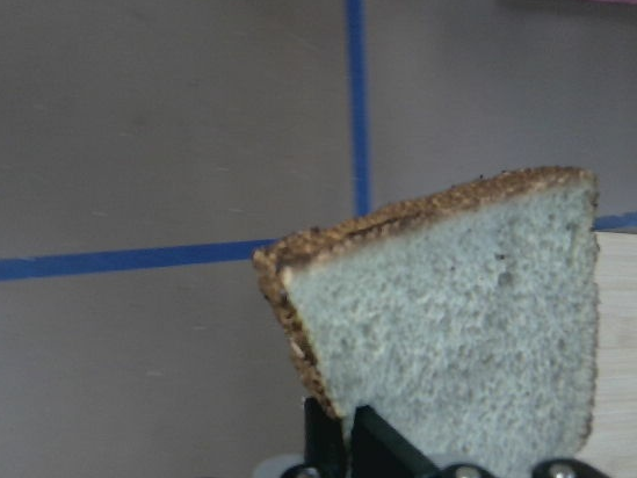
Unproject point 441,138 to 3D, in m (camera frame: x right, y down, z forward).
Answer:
(0.070, -0.057, 0.310)

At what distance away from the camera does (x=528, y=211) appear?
0.498 ft

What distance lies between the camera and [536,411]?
0.560 feet

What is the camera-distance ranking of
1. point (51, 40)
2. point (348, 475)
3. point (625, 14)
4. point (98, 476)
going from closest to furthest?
point (348, 475) → point (51, 40) → point (98, 476) → point (625, 14)

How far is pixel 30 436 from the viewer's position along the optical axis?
260 millimetres

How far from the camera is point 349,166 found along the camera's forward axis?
0.294 metres

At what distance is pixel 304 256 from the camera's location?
124 mm

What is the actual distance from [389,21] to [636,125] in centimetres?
18.6

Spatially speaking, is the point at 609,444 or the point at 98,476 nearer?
the point at 98,476

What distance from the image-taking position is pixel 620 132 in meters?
0.352

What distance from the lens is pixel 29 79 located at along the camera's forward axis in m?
0.239

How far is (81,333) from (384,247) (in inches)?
7.48

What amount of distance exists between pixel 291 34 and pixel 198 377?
0.605ft

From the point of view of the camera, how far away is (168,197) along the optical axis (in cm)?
26.6

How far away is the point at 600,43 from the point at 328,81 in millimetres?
181

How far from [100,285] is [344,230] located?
6.76 inches

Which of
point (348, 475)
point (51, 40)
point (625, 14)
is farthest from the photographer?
point (625, 14)

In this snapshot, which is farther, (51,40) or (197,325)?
(197,325)

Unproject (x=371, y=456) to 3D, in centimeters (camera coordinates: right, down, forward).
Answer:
(1.3, 5.1, 12.8)

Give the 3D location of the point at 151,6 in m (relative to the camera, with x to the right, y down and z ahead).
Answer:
(-0.078, -0.109, 0.251)

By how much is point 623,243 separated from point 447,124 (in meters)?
0.149

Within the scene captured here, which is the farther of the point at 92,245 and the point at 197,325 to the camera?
the point at 197,325

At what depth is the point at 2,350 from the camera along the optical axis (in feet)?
0.823
